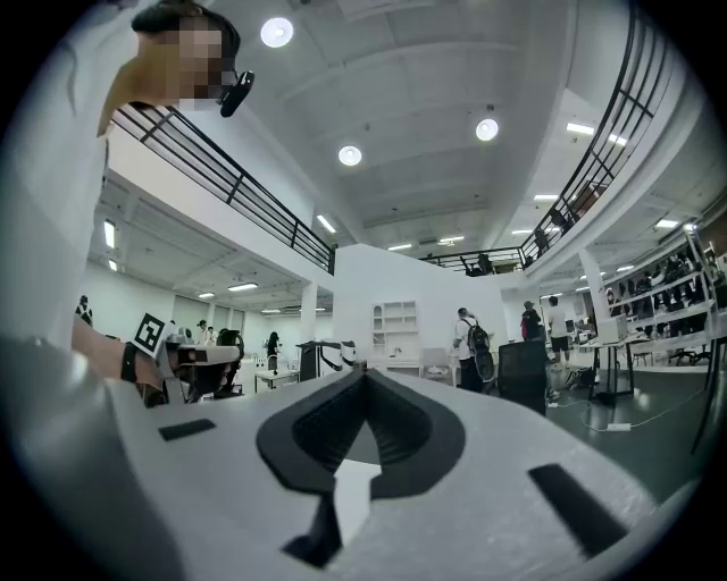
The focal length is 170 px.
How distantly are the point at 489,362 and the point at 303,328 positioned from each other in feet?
11.650

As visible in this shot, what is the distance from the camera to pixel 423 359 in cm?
322.4

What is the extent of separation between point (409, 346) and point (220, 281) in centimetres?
532.2

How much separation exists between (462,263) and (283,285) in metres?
6.039

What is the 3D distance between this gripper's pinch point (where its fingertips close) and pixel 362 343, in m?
3.839

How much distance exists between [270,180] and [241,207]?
4.179 feet

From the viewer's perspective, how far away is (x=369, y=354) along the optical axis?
358.9cm

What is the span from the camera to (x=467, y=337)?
103.43 inches

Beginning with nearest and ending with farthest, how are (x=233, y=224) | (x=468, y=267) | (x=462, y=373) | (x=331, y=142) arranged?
(x=233, y=224), (x=462, y=373), (x=331, y=142), (x=468, y=267)

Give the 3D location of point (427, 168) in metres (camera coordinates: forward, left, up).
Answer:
(4.700, -2.038, 3.751)

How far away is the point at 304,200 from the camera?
14.315 ft

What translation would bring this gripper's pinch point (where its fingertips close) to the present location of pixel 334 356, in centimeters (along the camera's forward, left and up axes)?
(273.4, 51.8, -121.8)

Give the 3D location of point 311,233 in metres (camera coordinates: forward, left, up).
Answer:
(4.271, 1.379, 1.354)

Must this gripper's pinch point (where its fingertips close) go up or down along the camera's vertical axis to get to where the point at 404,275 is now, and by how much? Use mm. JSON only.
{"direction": "up", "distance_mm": 279}

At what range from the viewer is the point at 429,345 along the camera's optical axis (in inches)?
129.24

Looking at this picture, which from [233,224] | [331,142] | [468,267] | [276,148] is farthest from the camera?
[468,267]

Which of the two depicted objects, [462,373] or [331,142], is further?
[331,142]

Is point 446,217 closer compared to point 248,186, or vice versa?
point 248,186

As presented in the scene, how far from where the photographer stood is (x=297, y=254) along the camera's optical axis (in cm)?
337.4

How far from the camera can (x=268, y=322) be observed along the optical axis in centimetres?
751.2

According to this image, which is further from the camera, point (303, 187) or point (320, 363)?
point (303, 187)

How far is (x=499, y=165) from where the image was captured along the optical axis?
4.015m

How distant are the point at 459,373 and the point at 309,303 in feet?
11.101

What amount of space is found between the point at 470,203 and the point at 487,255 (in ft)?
7.626

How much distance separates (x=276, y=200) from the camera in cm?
313.0

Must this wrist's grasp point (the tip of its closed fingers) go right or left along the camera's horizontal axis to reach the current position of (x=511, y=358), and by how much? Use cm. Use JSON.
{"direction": "right", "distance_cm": 150.0}

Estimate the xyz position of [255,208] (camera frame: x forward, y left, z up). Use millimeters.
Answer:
(2667, 2004, 1404)
